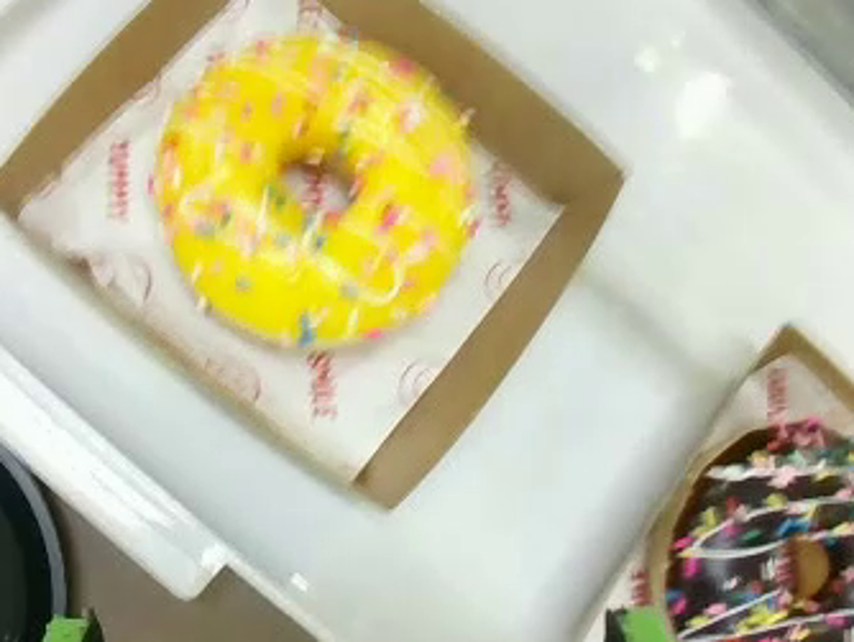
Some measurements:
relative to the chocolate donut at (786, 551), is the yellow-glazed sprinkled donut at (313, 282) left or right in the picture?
Left.
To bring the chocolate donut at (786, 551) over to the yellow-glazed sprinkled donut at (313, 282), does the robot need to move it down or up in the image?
Up.
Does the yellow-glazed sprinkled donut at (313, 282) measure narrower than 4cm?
No.
